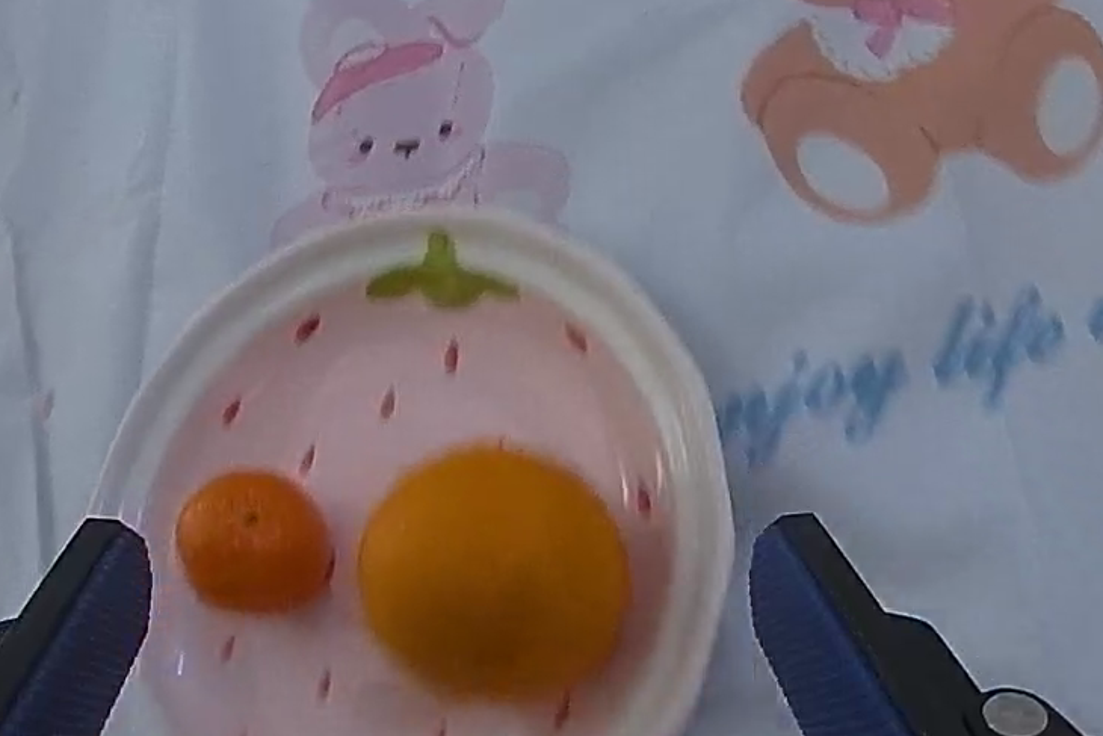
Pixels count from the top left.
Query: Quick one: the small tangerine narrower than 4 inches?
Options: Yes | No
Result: Yes
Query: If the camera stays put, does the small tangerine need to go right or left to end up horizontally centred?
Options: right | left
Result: right
